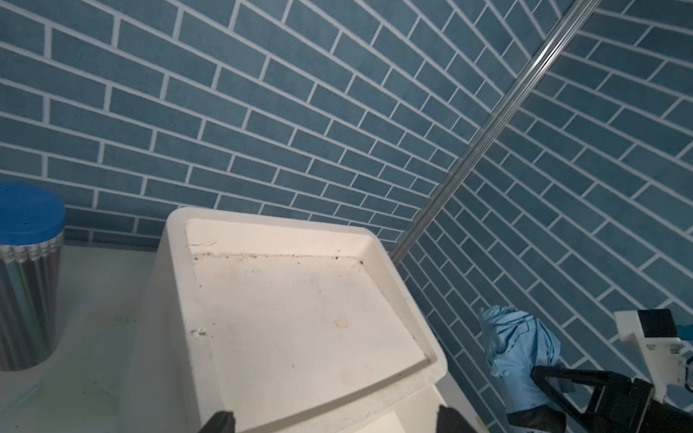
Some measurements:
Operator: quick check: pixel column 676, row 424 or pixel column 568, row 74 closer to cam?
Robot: Pixel column 676, row 424.
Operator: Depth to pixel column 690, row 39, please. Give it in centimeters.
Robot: 57.9 centimeters.
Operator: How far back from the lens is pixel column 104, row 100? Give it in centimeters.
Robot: 41.6 centimeters.
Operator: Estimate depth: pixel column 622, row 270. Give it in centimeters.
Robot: 58.6 centimeters.
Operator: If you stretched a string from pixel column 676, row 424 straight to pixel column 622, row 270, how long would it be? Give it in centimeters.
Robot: 37.6 centimeters.
